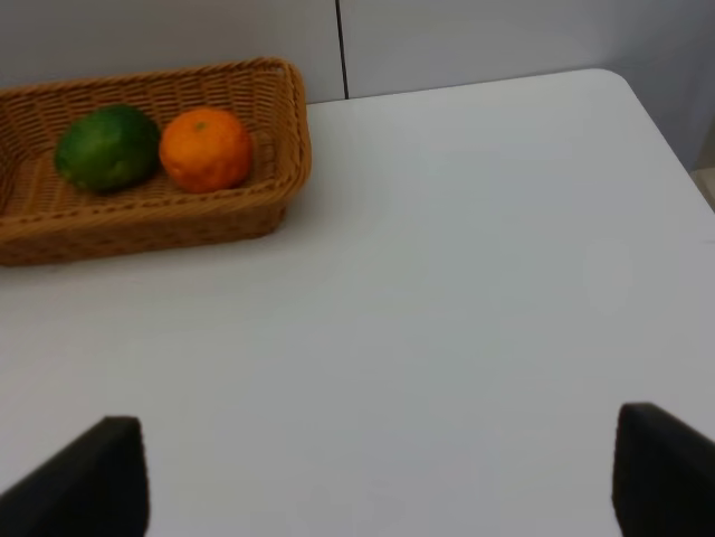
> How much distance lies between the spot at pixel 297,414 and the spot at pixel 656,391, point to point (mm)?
Roughly 225 millimetres.
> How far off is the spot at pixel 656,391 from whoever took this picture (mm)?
Roughly 422 millimetres.
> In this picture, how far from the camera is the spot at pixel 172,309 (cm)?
50.9 centimetres or so.
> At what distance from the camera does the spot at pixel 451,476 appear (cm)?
39.5 centimetres from the camera.
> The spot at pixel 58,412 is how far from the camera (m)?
Somewhere near 0.453 metres.
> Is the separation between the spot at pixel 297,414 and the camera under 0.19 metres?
no
